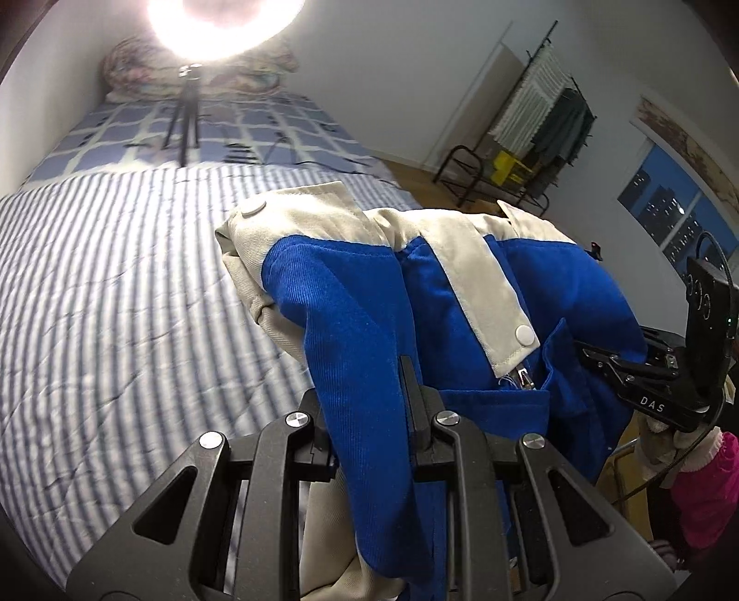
The extra depth of the point at 213,413 over the point at 420,398 is 10.2 centimeters.
The actual distance between the point at 518,407 and the point at 427,75 is close to 199.5 centimeters.
The depth offset of the point at 402,207 relative to the point at 456,270 is 46.8 centimeters.
